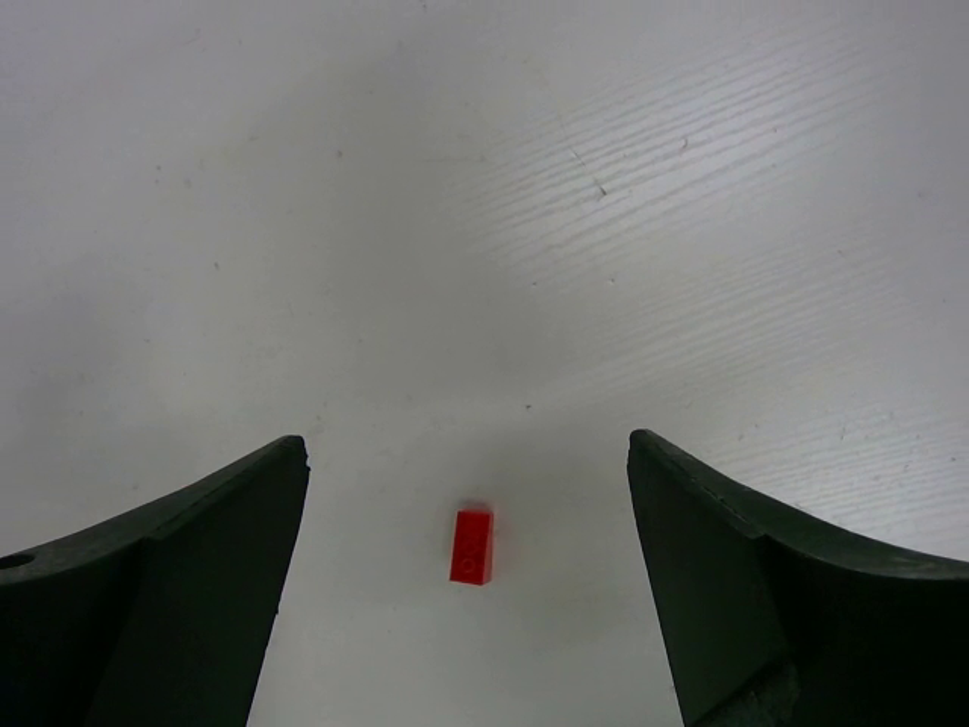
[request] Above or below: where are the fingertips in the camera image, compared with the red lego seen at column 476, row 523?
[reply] The fingertips appear above the red lego seen at column 476, row 523 in the camera image.
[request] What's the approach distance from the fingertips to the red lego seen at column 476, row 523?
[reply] About 0.042 meters, forward only.
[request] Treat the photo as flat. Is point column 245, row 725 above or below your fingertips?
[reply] In the photo, point column 245, row 725 is below the fingertips.
